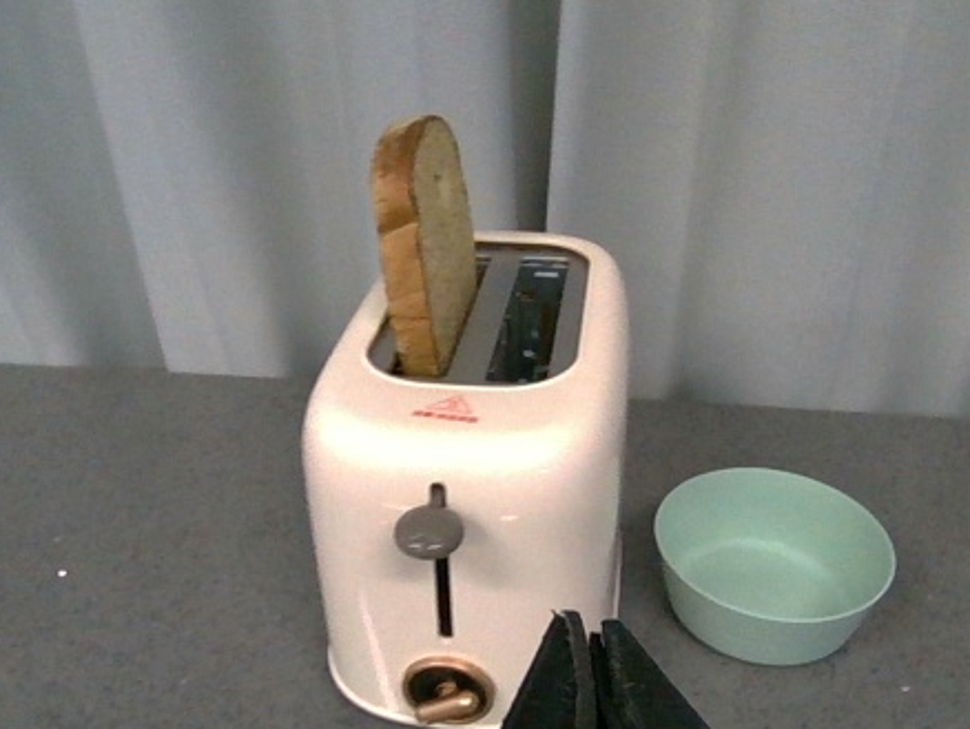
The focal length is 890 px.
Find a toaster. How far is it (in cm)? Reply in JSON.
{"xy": [461, 519], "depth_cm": 30.6}
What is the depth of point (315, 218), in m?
0.628
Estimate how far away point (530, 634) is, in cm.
34.9
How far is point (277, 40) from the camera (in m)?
0.558
